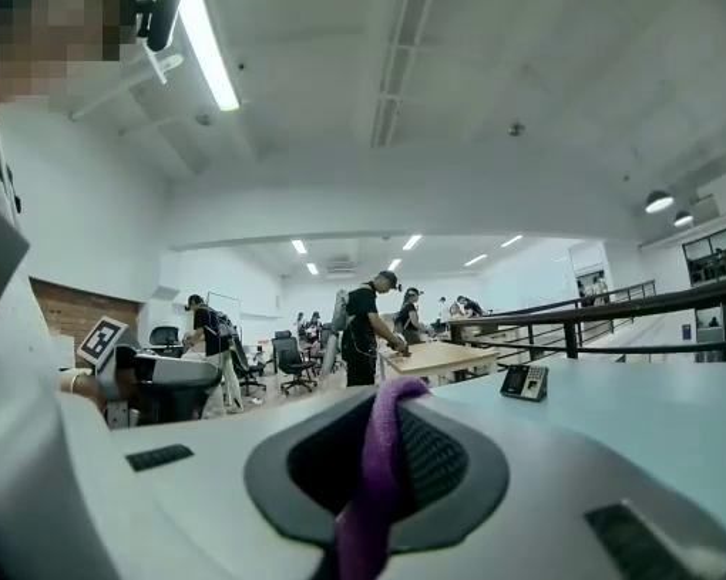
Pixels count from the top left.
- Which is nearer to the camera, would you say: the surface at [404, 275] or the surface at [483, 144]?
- The surface at [483, 144].
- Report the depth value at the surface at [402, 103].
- 1.9m.
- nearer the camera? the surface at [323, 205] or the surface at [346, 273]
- The surface at [323, 205].
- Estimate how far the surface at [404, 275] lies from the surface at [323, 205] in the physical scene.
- 3.5m.
